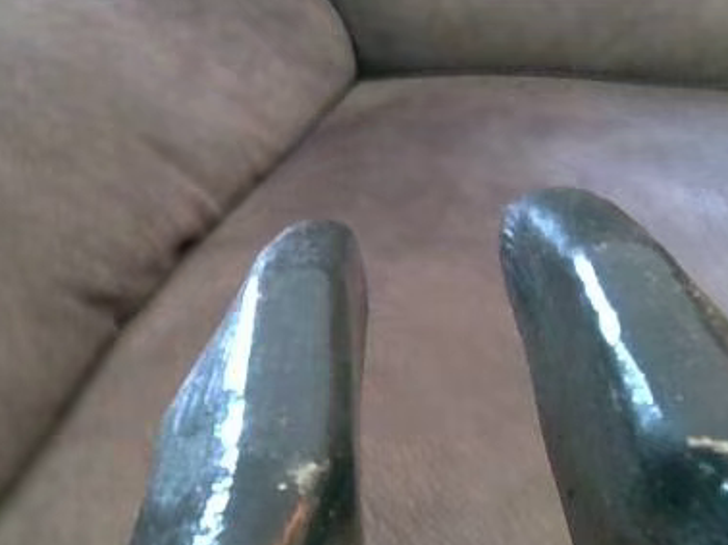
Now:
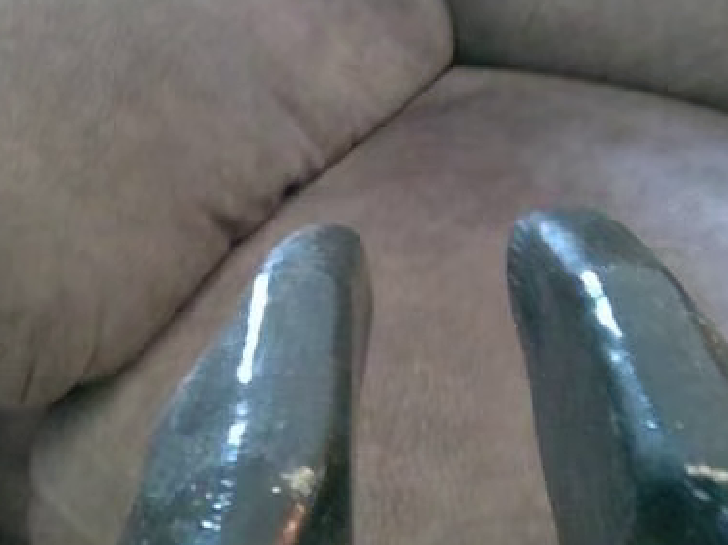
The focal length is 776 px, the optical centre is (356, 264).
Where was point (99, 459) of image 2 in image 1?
out of view
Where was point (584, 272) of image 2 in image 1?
on the gripper
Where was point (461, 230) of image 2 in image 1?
[384, 262]
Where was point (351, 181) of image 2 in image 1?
[253, 225]
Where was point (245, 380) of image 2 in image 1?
on the gripper
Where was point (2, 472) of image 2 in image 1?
out of view
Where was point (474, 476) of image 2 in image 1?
out of view
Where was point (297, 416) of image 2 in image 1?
on the gripper
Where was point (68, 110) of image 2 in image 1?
out of view
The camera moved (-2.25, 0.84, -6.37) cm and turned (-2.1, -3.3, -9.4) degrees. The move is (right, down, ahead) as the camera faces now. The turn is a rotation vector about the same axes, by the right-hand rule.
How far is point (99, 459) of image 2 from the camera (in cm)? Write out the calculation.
Same point in image 1: out of view, so can't triangulate
Depth: about 34.8 cm
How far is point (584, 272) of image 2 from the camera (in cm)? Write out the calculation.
Same point in image 1: it moves with the camera, so can't triangulate
Depth: about 7.5 cm
